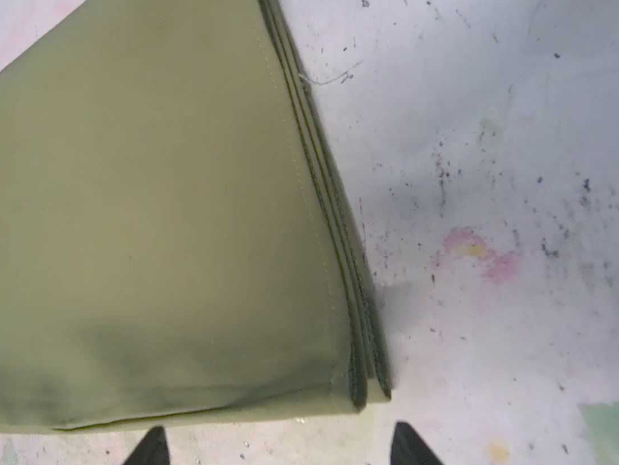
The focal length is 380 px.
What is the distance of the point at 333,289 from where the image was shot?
16.9 centimetres

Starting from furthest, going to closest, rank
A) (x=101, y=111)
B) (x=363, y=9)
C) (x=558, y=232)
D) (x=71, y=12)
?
(x=71, y=12)
(x=101, y=111)
(x=363, y=9)
(x=558, y=232)

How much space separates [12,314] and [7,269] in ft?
0.09

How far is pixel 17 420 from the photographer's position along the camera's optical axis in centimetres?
22.3

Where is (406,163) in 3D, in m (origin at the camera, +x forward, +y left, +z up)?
(0.168, -0.041, 0.028)

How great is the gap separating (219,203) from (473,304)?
11.7 centimetres

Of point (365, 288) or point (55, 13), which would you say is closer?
point (365, 288)

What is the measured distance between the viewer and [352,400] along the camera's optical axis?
0.538ft

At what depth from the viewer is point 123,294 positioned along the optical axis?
194mm

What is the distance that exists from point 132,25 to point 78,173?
8.2 centimetres

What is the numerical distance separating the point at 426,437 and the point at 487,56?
5.74 inches

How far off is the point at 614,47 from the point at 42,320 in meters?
0.30

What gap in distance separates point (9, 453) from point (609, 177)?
347 mm

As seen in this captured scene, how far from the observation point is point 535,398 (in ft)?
0.50

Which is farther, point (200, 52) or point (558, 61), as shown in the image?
point (200, 52)

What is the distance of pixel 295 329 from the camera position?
173 millimetres

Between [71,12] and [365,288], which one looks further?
[71,12]

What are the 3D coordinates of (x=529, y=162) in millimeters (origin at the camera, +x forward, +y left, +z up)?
(155, -83, 25)

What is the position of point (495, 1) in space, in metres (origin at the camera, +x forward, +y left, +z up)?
(0.161, -0.074, 0.087)

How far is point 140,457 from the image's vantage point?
79 mm

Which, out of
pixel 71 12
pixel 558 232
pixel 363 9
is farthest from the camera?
pixel 71 12

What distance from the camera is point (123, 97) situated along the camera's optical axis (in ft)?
0.64

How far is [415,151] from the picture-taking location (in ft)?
0.55
